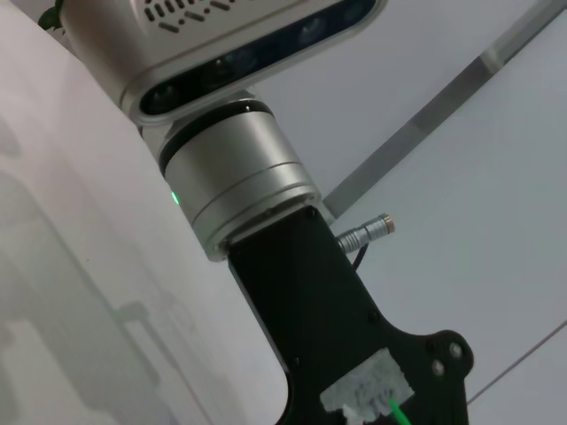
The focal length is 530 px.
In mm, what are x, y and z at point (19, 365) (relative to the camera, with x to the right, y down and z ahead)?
(-84, 47, 167)

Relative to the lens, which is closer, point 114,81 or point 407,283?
point 114,81

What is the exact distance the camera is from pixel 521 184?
2.225ft

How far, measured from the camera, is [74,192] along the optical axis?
0.941 feet

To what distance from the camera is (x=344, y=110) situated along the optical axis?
82.6cm

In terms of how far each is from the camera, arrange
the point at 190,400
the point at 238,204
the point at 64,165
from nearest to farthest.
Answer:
1. the point at 238,204
2. the point at 190,400
3. the point at 64,165

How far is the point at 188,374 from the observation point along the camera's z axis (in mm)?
242

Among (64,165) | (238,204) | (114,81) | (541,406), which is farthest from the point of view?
(541,406)

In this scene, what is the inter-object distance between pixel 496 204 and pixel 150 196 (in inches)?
18.67

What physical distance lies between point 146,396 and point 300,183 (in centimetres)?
10.2

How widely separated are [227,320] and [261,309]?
0.149m

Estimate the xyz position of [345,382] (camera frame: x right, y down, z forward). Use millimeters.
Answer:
(17, 51, 163)

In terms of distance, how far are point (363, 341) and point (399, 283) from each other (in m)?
0.554

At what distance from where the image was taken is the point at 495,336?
0.603 m

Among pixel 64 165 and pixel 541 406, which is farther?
pixel 541 406

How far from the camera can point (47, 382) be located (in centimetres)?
17.2

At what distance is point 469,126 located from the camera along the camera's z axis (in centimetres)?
76.7

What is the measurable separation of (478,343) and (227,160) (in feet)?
1.687

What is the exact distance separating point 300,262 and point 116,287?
0.358 feet

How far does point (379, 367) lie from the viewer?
0.538ft

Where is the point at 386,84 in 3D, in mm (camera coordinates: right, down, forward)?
(146, -195, 813)

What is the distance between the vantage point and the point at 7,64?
35.1 cm

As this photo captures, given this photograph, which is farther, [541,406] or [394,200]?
[394,200]
